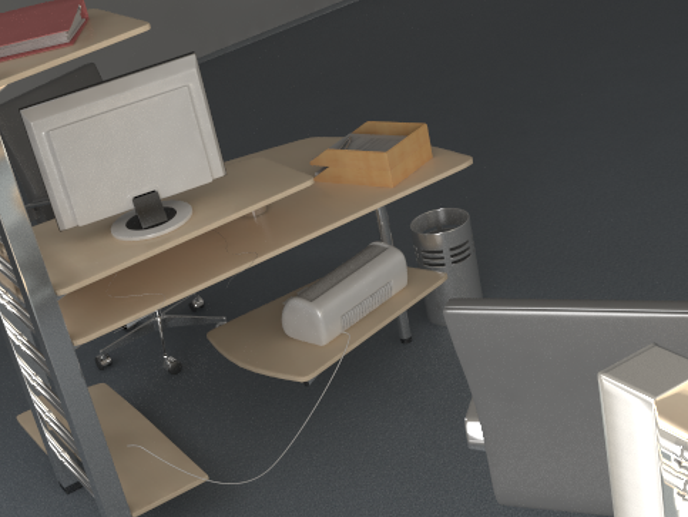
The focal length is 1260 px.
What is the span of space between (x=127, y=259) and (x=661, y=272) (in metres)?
2.09

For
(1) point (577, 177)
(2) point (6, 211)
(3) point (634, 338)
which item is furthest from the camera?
(1) point (577, 177)

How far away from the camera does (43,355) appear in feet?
12.0

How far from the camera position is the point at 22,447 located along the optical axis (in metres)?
4.40

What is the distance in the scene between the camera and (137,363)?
189 inches

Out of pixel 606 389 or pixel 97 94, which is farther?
pixel 97 94

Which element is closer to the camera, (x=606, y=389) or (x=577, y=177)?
(x=606, y=389)

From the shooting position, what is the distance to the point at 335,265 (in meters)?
5.24

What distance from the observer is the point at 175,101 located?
3567mm

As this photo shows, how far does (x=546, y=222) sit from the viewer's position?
17.0ft

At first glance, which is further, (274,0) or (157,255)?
(274,0)

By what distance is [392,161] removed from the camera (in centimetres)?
391

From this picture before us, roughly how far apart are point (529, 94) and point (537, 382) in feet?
13.7

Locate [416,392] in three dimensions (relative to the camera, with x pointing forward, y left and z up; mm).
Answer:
(4232, -240, -447)

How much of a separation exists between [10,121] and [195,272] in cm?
132

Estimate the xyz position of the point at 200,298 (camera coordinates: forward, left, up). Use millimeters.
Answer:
(5101, 583, -160)

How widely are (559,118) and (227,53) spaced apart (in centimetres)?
302

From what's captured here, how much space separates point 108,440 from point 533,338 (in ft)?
6.56

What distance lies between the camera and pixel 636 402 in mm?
1192

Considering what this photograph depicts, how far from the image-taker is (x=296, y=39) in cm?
844

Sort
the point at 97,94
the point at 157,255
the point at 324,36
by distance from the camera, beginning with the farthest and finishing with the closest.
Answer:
1. the point at 324,36
2. the point at 157,255
3. the point at 97,94

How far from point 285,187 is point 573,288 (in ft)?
4.69

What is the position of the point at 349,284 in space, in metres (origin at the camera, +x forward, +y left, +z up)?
(4.09, -0.02, -0.08)
